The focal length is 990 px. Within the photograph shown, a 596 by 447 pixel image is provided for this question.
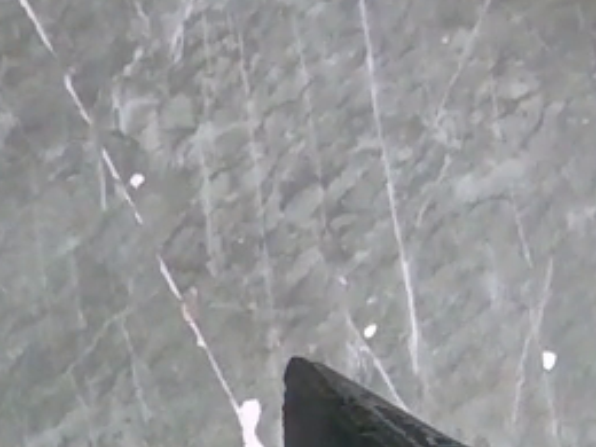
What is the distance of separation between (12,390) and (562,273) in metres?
0.312

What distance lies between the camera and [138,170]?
1.601 feet

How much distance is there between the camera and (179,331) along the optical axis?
481 mm

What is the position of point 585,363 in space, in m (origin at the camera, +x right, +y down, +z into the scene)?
(0.148, 0.076, 0.586)

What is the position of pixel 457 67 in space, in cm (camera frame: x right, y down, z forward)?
(8.3, -8.5, 58.9)

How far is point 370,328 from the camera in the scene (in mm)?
530

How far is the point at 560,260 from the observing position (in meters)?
0.592

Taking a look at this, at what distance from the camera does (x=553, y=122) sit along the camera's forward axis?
0.611 meters

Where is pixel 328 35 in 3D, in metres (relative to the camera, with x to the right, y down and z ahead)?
(0.013, -0.100, 0.555)

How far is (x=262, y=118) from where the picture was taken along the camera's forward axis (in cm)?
52.6

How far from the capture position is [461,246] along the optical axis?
56.5cm

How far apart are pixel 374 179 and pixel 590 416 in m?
0.172

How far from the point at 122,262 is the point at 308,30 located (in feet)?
0.548

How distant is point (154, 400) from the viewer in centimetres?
46.8

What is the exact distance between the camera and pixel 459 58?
0.590m
